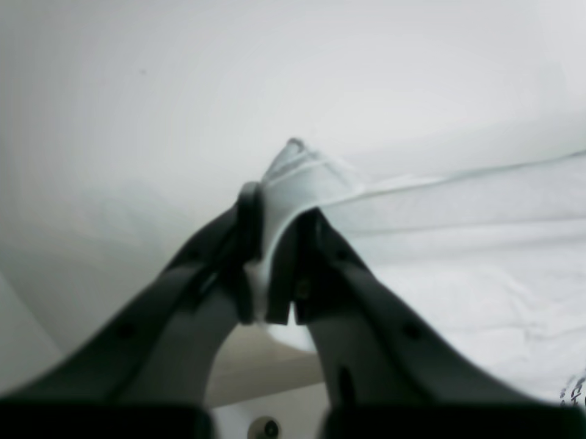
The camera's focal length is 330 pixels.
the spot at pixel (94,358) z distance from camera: 5.3 cm.
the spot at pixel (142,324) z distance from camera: 6.1 cm.
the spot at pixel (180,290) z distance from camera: 7.0 cm.
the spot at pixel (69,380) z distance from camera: 4.9 cm.
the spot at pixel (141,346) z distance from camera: 5.6 cm.
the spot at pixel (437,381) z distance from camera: 5.4 cm.
